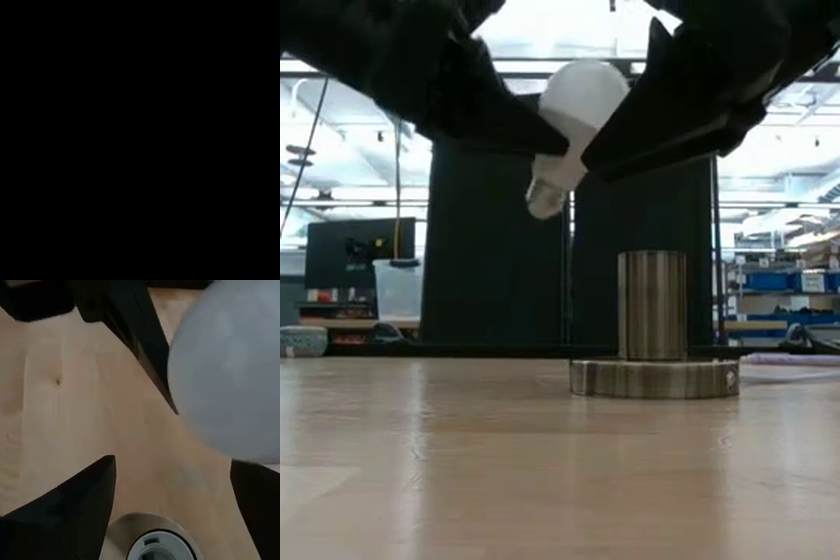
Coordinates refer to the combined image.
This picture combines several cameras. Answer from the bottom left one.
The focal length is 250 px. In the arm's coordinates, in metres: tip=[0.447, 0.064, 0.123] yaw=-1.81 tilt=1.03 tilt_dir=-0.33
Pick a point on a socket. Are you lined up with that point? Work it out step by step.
Socket: pixel (151, 545)
Where the gripper would land, going straight down: (139, 538)
Error right in the image ≈ -0.001 m
Error up in the image ≈ -0.021 m
Image right, in the arm's axes = (cos(yaw), sin(yaw)) = (cos(-1.81), sin(-1.81)) = (-0.237, -0.972)
Image up, in the arm's axes = (-sin(yaw), cos(yaw)) = (0.972, -0.237)
Move = error right × image right + error up × image up = -0.001 × (-0.237, -0.972) + (-0.021) × (0.972, -0.237) = (-0.020, 0.006) m
Goal = tip + move = (0.447, 0.064) + (-0.020, 0.006) = (0.427, 0.070) m
Length of the move = √((-0.020)² + 0.006²) = 0.021 m
Lined up (within 0.02 m)? 0.021 ≥ 0.02, so no
